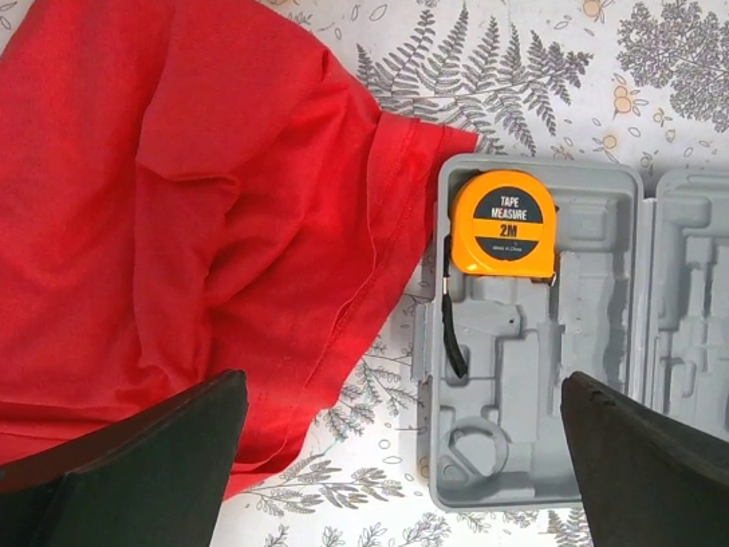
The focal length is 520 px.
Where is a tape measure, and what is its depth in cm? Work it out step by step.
Position in the image: (505, 215)
Opposite edges: (501, 275), (506, 170)
Size in the image = sqrt((506 - 501)^2 + (275 - 170)^2) = 105 px
Real size: about 5.7 cm
Depth = focal length * real size / size in the image = 520 * 5.7 / 105 = 28.2 cm
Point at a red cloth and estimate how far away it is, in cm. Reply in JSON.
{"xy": [207, 203], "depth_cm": 25.6}
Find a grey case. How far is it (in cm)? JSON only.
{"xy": [686, 299], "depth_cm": 31.4}
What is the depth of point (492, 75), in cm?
30.4
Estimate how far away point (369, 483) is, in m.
0.313
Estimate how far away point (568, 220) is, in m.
0.310
